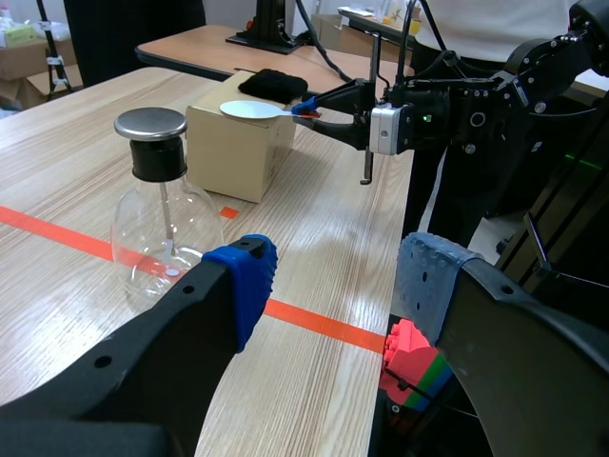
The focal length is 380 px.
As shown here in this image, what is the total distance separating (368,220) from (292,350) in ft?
0.717

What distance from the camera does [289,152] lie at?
0.580m

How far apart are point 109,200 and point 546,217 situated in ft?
1.418

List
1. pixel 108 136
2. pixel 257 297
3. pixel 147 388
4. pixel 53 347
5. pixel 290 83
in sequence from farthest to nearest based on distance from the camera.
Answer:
1. pixel 108 136
2. pixel 290 83
3. pixel 53 347
4. pixel 257 297
5. pixel 147 388

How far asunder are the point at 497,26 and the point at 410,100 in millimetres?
462

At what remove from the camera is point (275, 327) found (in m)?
0.334

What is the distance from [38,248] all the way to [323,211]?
308mm

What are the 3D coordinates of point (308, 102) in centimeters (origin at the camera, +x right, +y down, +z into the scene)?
(0.1, -14.6, 40.8)

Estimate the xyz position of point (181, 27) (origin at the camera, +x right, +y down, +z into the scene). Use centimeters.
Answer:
(-38.1, -62.8, 111.6)

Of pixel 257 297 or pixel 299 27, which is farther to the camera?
pixel 299 27

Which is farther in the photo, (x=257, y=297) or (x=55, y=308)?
(x=55, y=308)

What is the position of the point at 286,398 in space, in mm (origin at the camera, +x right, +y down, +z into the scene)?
(-16, 125, 287)

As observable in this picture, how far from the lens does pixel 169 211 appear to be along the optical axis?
0.303 meters

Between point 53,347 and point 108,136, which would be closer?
point 53,347

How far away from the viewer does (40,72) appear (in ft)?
4.990

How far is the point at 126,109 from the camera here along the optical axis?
2.004 feet

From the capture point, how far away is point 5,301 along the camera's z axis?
0.312 m

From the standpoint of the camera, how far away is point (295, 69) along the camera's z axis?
89.1 centimetres

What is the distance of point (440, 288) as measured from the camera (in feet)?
0.389

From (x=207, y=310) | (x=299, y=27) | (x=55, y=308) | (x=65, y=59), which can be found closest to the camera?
(x=207, y=310)

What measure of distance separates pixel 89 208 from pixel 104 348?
1.308 feet

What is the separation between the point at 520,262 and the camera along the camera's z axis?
0.280 m

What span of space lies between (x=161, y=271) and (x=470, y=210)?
812 mm
